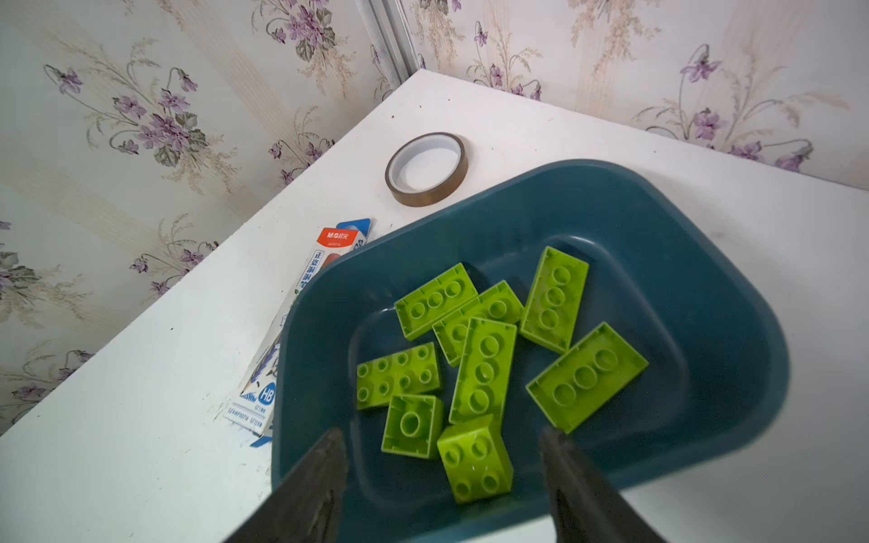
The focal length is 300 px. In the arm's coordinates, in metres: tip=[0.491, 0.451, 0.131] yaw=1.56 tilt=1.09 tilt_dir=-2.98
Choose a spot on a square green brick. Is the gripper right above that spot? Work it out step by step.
Square green brick: pixel (474, 458)
Spot straight below the gripper: (485, 462)
Offset right in the picture: about -0.006 m
Offset up in the picture: about 0.002 m
Picture right, in the arm's axes = (cos(yaw), sin(yaw)) = (cos(1.56), sin(1.56)) = (0.011, 1.000)
Picture up, in the arm's axes = (-sin(yaw), cos(yaw)) = (-1.000, 0.011)
Move = offset right * picture right + offset up * picture up = -0.006 * (0.011, 1.000) + 0.002 * (-1.000, 0.011) = (-0.002, -0.006) m
New position = tip + move = (0.491, 0.451) + (-0.002, -0.006) = (0.489, 0.445) m
Distance to move = sqrt((-0.002)^2 + (-0.006)^2) = 0.006 m
Lined up (within 0.02 m)? 0.006 < 0.02, so yes
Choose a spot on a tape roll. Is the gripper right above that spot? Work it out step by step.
Tape roll: pixel (426, 168)
Spot straight below the gripper: (485, 462)
Offset right in the picture: about -0.048 m
Offset up in the picture: about 0.272 m
Picture right, in the arm's axes = (cos(yaw), sin(yaw)) = (cos(1.56), sin(1.56)) = (0.011, 1.000)
Picture up, in the arm's axes = (-sin(yaw), cos(yaw)) = (-1.000, 0.011)
Move = offset right * picture right + offset up * picture up = -0.048 * (0.011, 1.000) + 0.272 * (-1.000, 0.011) = (-0.273, -0.045) m
New position = tip + move = (0.491, 0.451) + (-0.273, -0.045) = (0.218, 0.406) m
Distance to move = sqrt((-0.273)^2 + (-0.045)^2) = 0.277 m
Lined up (within 0.02 m)? 0.277 >= 0.02, so no
